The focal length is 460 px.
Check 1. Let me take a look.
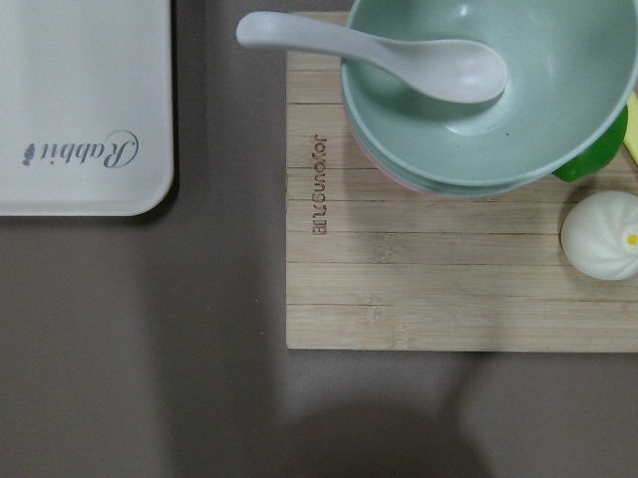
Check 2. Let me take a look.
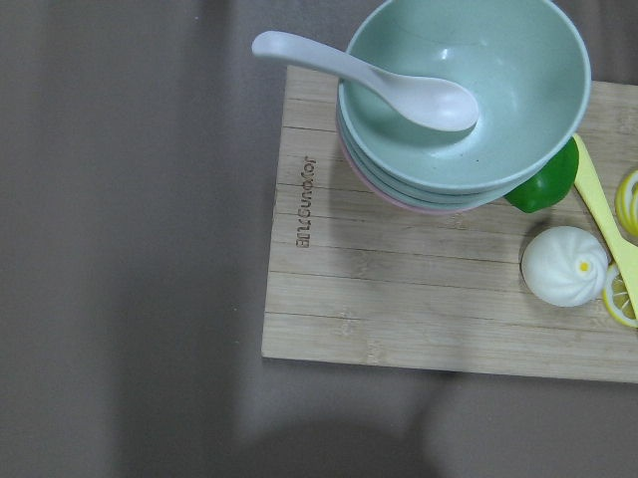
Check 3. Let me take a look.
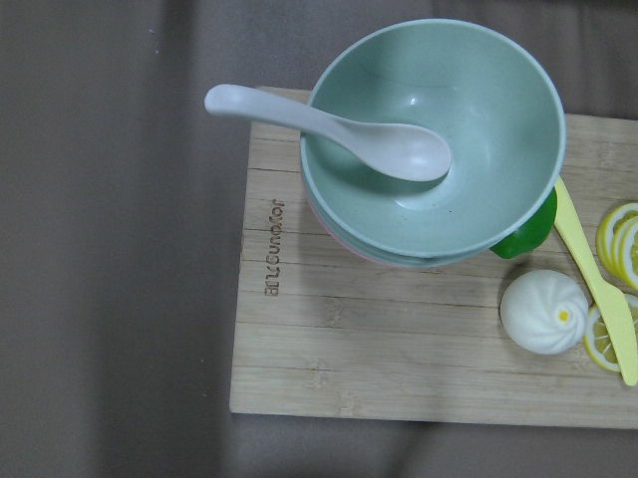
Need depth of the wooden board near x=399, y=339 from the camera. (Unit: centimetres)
Looks like 34.1 cm.
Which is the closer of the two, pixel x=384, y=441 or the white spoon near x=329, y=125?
The nearer one is the white spoon near x=329, y=125.
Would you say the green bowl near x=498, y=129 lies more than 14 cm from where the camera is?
yes
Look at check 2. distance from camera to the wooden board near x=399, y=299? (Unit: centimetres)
About 35.4 cm from the camera.
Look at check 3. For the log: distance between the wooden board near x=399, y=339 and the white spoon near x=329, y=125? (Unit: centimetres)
approx 17.0 cm
